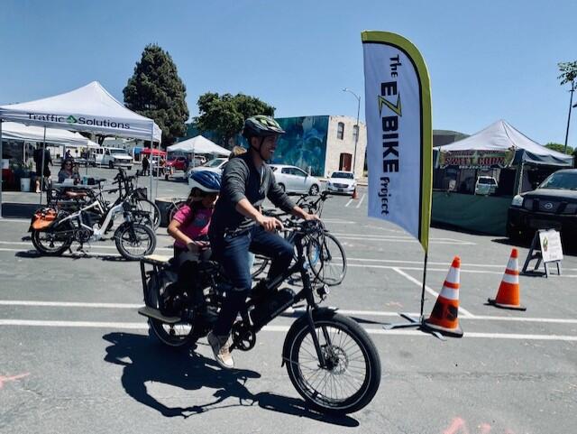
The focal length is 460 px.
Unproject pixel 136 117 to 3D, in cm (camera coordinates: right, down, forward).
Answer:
(-391, -255, 1180)

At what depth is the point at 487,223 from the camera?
14.8 metres

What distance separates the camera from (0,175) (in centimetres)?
1144

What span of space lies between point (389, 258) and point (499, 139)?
8456 mm

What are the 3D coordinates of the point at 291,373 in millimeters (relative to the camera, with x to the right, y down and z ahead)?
(23, 1158, 3410)

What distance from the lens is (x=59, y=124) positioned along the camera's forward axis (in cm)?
1127

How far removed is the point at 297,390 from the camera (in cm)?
340

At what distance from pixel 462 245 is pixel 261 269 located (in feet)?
22.4

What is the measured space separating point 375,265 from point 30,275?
564 centimetres

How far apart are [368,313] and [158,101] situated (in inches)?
2397

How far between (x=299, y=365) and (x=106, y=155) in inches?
1857

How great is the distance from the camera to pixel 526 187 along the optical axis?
1584cm

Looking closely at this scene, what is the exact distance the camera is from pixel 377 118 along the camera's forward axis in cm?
529

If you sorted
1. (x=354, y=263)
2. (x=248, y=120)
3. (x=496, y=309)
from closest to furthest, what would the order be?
(x=248, y=120)
(x=496, y=309)
(x=354, y=263)

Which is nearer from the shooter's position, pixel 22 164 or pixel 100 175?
pixel 22 164

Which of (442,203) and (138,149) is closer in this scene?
(442,203)

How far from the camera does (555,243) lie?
28.2ft

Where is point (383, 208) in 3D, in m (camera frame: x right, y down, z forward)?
(1.15, -0.10, 5.53)

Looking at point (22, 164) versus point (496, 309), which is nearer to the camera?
point (496, 309)

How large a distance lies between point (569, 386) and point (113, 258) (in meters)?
6.72

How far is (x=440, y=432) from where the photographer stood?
3092mm

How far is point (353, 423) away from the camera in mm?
3170

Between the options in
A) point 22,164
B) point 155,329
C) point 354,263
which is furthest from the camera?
point 22,164
